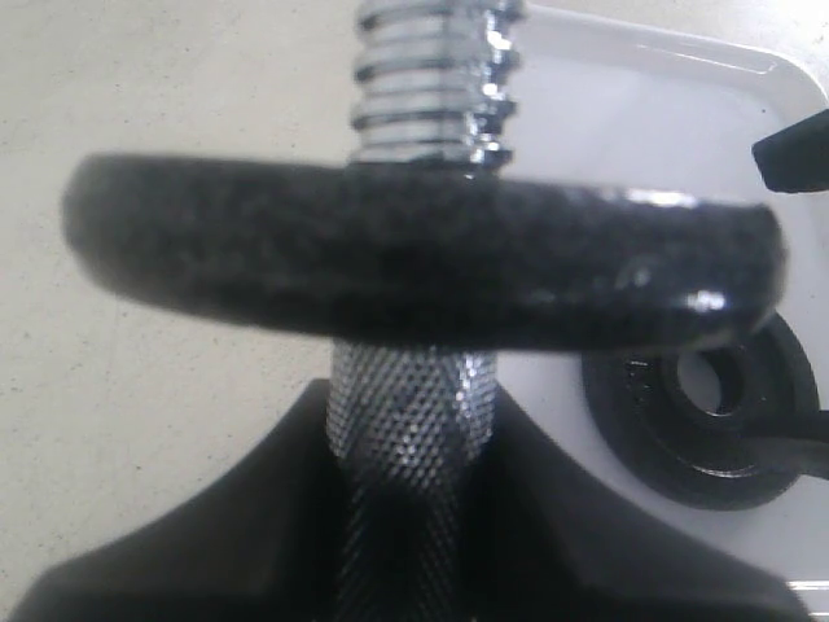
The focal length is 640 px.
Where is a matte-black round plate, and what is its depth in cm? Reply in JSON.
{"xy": [689, 452], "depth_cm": 22.4}
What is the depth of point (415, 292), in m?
0.067
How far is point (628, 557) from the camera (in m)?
0.061
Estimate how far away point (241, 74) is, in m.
0.276
